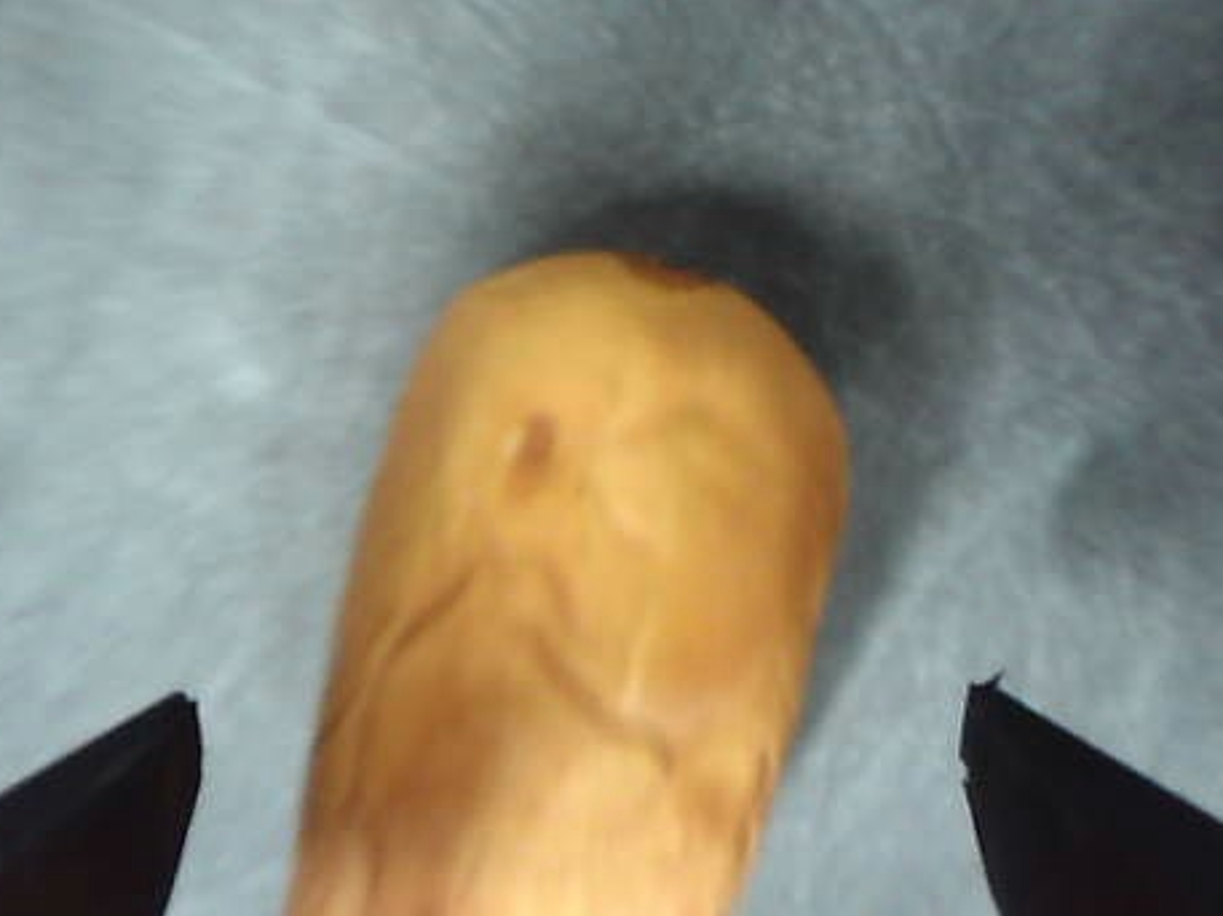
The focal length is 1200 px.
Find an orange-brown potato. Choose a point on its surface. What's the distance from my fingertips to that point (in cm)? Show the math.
Where the fingertips would meet: at (590, 730), depth ≈ 12.3 cm
Orange-brown potato: at (579, 617), depth ≈ 10.9 cm
Ahead = object depth − fingertip depth = 10.9 − 12.3 = -1.4 cm
Right of the fingertips ≈ -0.1 cm
Down from the fingertips ≈ -1.4 cm
Distance = √(ahead² + right² + down²) = √((-1.4)² + (-0.1)² + (-1.4)²) = 2.0 cm
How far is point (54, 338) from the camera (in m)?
0.157
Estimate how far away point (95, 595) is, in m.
0.166
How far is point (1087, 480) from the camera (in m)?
0.146
